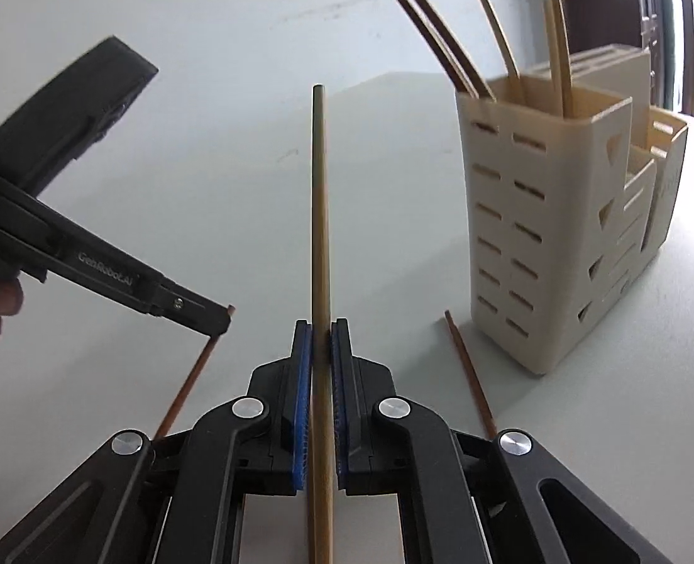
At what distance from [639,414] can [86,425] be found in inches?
17.03

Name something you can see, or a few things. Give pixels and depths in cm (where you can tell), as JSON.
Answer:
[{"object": "brown chopstick", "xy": [190, 379], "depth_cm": 30.0}, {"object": "cream slotted utensil holder", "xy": [536, 234], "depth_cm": 17.8}, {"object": "light bamboo chopstick", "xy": [319, 209]}]

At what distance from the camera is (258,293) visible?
14.49 inches

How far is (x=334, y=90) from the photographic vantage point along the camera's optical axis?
2.991 feet

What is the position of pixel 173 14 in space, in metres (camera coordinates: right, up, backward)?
(-0.359, 0.546, -0.599)

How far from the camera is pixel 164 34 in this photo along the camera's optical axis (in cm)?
61.2

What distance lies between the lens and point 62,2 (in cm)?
44.5

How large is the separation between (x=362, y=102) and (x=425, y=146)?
0.329 meters

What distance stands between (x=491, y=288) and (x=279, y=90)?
788mm

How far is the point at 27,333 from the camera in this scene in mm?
383

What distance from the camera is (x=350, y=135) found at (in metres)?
0.632

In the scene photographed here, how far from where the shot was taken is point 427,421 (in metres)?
0.081

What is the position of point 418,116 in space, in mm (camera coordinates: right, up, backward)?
(132, 293, -640)

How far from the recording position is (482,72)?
121.7 centimetres

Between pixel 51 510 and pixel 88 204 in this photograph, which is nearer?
pixel 51 510

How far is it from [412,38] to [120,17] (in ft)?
2.646

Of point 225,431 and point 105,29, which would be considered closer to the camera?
point 225,431
